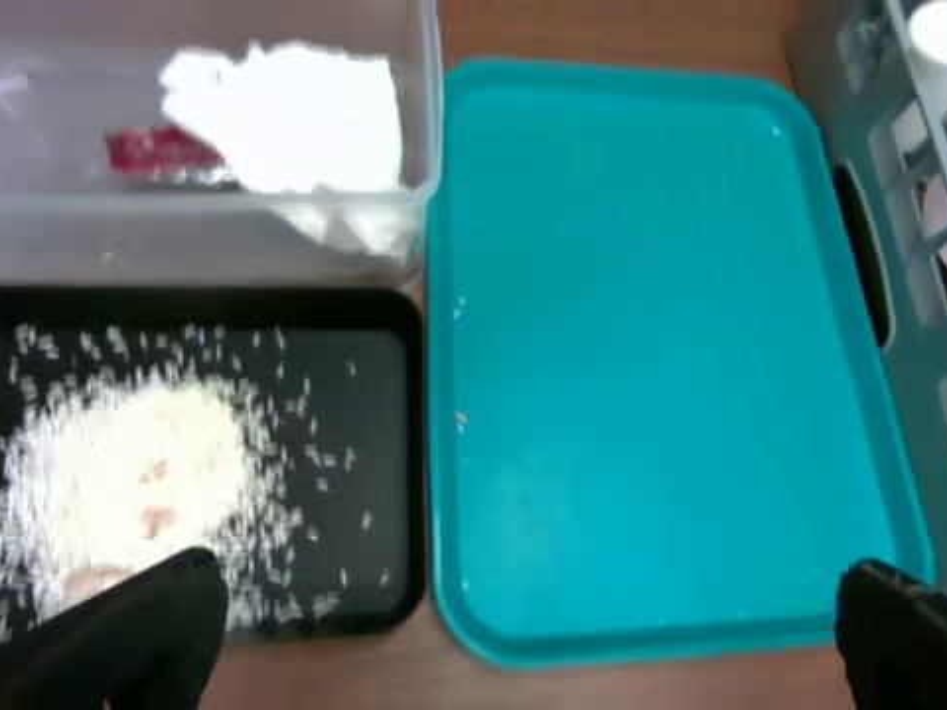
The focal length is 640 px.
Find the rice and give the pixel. x=119, y=484
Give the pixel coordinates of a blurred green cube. Blurred green cube not found.
